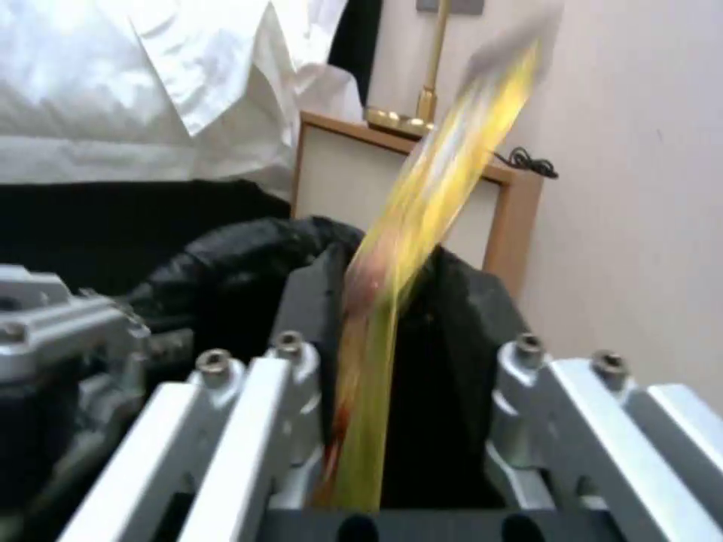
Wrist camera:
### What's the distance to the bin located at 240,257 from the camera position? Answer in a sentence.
The bin located at 240,257 sits about 18.3 cm away.

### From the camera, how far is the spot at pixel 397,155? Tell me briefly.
Roughly 57.4 cm.

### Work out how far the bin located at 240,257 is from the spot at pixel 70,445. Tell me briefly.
Looks like 9.3 cm.

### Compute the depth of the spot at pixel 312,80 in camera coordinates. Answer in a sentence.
Its depth is about 79.0 cm.

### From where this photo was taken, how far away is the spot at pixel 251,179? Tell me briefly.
Depth: 73.2 cm.

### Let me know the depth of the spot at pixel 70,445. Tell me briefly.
10.3 cm or so.

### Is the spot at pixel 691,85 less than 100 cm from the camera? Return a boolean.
true

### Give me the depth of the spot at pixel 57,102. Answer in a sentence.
The spot at pixel 57,102 sits about 40.3 cm away.

